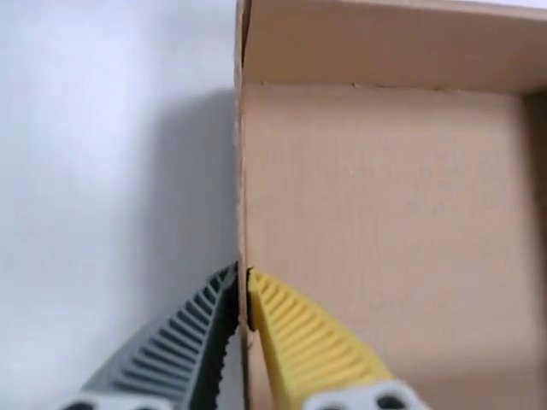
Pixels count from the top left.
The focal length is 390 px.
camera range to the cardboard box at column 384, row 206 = 18.0 cm
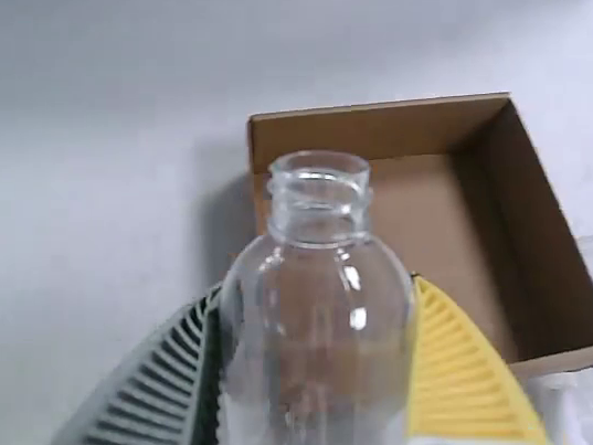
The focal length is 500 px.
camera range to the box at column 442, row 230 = 30.2 cm
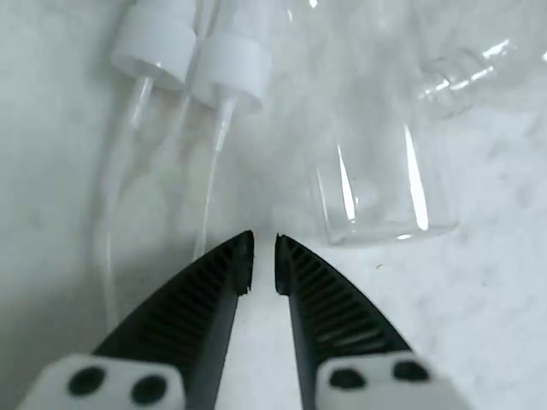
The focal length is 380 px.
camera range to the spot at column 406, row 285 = 13.8 cm
